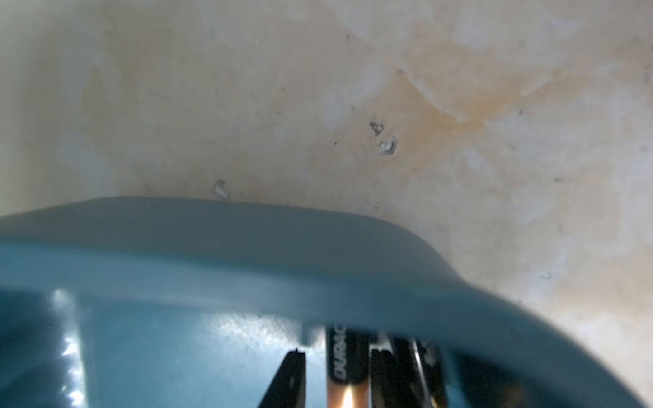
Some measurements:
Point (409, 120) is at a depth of 9.2 centimetres.
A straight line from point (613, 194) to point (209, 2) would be 13.3 centimetres long.
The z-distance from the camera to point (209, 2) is 8.6 centimetres.
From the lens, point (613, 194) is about 9.5 centimetres away.
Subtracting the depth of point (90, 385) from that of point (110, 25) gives -2.5 centimetres.
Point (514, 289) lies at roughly 10.3 centimetres from the camera.
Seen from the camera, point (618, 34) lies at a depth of 8.5 centimetres.
